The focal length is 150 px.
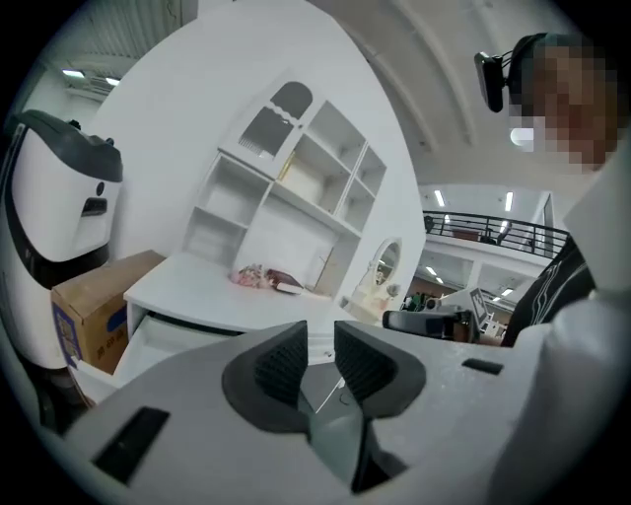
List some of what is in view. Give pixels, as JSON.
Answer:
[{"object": "oval mirror", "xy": [386, 265]}]

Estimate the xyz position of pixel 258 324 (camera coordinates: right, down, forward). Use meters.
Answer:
(-0.182, 0.226, 0.411)

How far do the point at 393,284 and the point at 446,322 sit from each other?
1525mm

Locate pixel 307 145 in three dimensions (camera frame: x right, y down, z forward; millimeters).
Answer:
(-64, -614, 762)

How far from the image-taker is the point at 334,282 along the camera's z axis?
42.64 inches

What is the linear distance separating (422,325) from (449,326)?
0.136 feet

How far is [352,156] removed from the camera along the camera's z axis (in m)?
0.954

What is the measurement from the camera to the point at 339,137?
96.0 centimetres

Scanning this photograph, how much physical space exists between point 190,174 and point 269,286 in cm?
74.6

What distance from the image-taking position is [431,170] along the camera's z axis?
4.186m

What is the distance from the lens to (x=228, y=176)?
2.395 feet

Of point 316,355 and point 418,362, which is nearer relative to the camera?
point 418,362

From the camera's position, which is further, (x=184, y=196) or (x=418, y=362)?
(x=184, y=196)

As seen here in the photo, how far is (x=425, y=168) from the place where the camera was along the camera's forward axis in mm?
4302

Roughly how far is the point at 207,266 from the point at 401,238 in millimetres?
2013

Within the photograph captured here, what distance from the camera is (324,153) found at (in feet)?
2.579

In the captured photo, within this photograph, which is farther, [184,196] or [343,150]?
[343,150]

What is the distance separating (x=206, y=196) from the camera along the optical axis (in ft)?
2.067
